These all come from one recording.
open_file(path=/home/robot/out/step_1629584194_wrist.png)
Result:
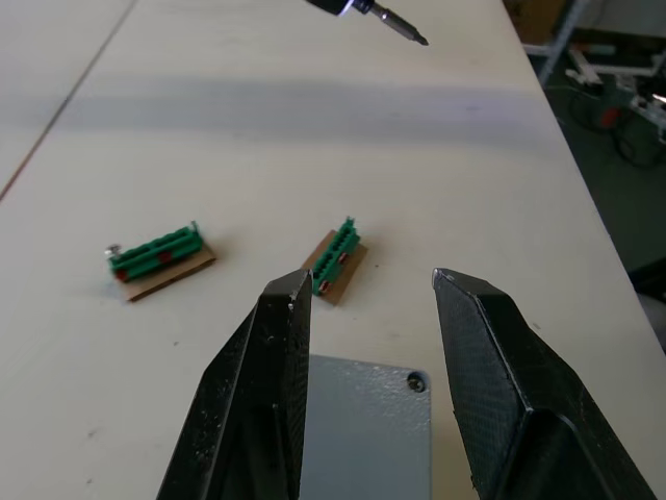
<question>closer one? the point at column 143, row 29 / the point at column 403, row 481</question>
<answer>the point at column 403, row 481</answer>
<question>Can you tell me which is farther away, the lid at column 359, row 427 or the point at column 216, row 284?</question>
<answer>the point at column 216, row 284</answer>
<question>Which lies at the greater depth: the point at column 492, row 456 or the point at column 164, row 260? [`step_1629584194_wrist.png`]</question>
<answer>the point at column 164, row 260</answer>
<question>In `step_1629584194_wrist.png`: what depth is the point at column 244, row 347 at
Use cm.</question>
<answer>6.9 cm</answer>
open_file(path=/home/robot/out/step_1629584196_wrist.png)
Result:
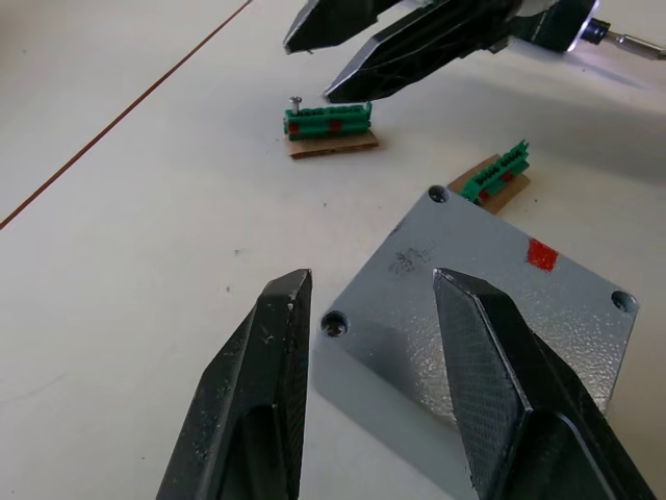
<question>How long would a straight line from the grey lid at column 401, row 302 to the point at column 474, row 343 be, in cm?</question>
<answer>4.6 cm</answer>
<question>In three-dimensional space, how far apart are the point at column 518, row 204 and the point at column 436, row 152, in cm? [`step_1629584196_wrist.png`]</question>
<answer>5.4 cm</answer>
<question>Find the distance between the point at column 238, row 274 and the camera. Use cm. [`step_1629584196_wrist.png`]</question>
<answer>18.2 cm</answer>
